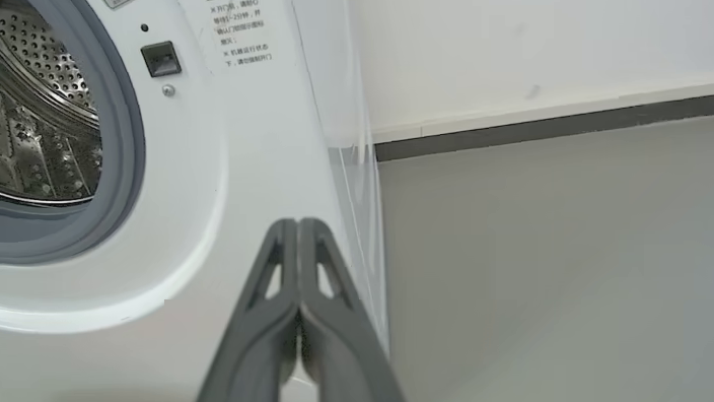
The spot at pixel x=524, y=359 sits 65.1 cm from the camera.
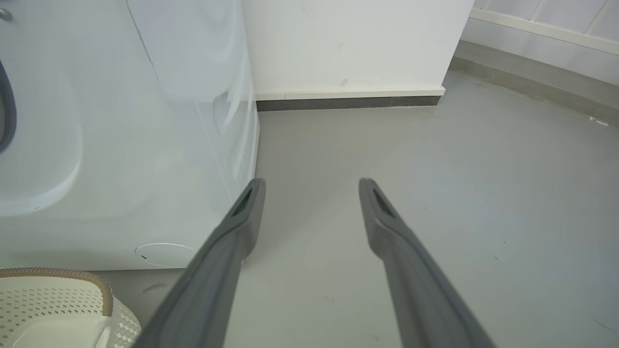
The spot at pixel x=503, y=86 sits 102.7 cm from the camera.
